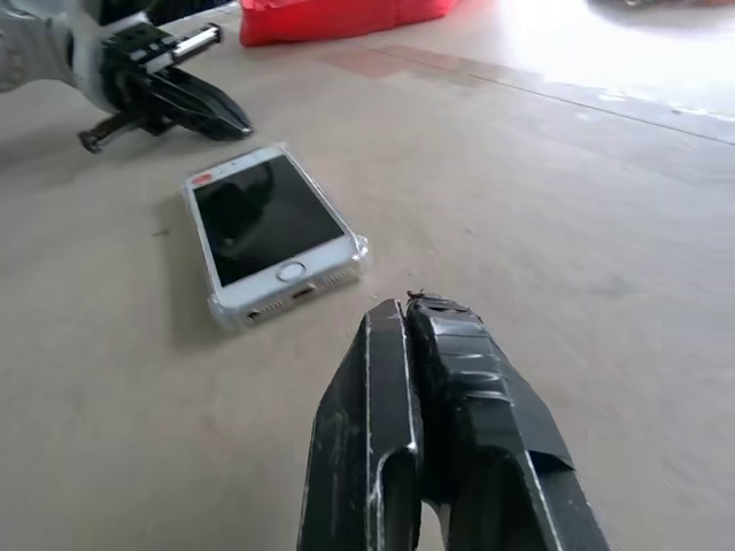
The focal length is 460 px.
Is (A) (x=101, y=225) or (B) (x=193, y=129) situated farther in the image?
(B) (x=193, y=129)

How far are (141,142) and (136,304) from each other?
183 millimetres

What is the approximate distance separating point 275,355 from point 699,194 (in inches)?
6.44

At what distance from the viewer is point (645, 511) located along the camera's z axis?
94 millimetres

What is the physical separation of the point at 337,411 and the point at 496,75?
0.273m

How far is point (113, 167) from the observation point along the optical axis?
0.299m

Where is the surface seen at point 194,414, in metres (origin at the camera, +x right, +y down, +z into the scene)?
(-0.051, 0.043, 0.139)

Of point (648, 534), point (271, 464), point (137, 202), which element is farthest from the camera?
point (137, 202)

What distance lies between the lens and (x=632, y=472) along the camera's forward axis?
0.330 feet

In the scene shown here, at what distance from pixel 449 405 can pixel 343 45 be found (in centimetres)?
39.8

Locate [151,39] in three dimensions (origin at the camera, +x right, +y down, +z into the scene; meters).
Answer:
(-0.137, -0.154, 0.291)

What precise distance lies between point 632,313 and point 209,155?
0.807 ft

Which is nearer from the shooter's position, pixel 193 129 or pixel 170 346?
pixel 170 346

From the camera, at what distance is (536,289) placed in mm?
147

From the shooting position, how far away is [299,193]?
8.10 inches

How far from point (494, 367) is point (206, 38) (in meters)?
0.322

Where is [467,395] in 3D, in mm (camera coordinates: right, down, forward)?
(15, 17, 62)

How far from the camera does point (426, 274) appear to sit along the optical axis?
0.164 metres

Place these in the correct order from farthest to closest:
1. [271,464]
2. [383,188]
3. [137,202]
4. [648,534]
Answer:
1. [137,202]
2. [383,188]
3. [271,464]
4. [648,534]

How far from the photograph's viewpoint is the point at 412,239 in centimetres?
18.0

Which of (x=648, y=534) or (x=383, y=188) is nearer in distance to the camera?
(x=648, y=534)

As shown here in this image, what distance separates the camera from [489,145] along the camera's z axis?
0.716 feet

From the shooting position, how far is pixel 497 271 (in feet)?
0.515
